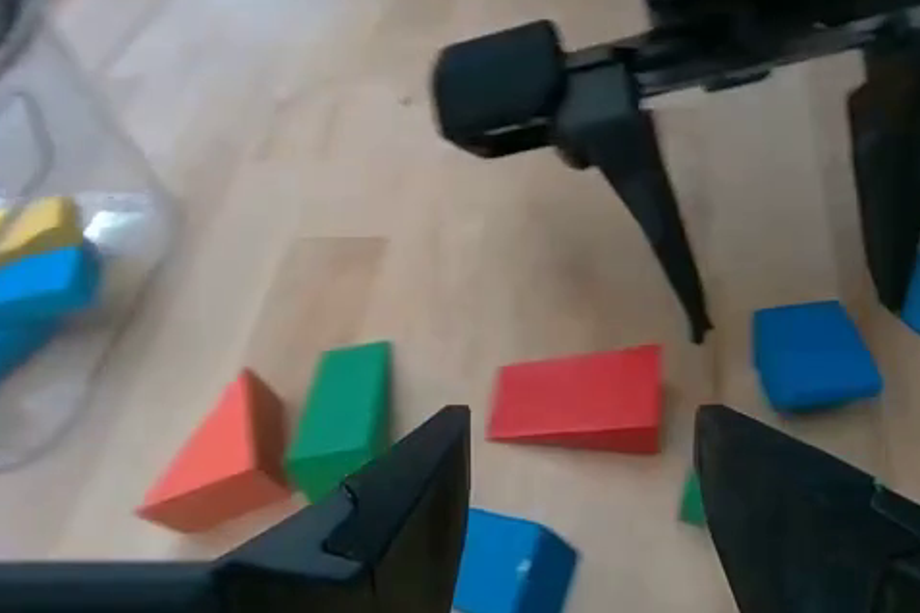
Q: In a swap of the long green block near (342, 436) and the yellow block near (45, 230), is the yellow block near (45, 230)'s trip across the image toward the right or left?
A: right
Q: Suppose the yellow block near (45, 230) is centered in the frame; which way should the camera turn to center the red block near (573, 401) instead, right or left?
A: right
Q: If the image were rotated by 180 degrees, would the red block near (573, 401) lie to the left or right of the long green block near (342, 436)?
A: left
Q: Scanning the photo from top to bottom, which of the long green block near (342, 436) or the yellow block near (45, 230) would you reach first?
A: the yellow block
